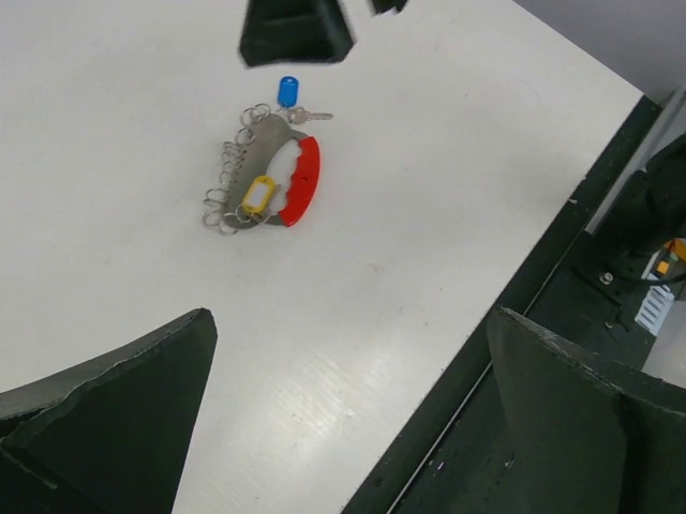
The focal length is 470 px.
Check whether the key sits less than 70 cm away from the jaw tips. Reply YES or NO. -> YES
